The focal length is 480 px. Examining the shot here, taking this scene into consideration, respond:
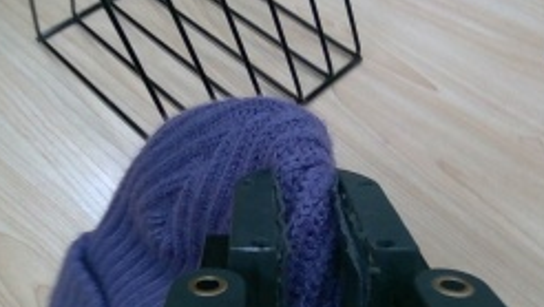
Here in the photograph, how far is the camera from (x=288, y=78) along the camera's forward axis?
1.145ft

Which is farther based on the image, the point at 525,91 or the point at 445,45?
the point at 445,45

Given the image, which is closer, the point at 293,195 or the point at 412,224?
the point at 293,195

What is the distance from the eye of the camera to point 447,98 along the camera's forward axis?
1.123ft

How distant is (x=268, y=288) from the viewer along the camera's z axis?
77 millimetres

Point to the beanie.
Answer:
(204, 188)

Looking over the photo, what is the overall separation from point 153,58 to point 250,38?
0.075m

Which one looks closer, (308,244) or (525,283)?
(308,244)

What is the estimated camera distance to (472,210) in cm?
29.1

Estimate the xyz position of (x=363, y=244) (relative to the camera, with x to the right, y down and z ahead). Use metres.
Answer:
(0.015, 0.015, 0.081)

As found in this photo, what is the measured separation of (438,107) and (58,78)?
0.893 ft

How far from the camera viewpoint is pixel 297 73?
35.2 centimetres

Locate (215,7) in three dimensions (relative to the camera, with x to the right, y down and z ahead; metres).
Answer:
(-0.046, -0.117, 0.393)

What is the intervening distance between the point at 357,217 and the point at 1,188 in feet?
0.912

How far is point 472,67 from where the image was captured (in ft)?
1.182

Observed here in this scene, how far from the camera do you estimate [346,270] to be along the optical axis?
0.087 meters

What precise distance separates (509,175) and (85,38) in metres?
0.320

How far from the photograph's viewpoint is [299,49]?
365 mm
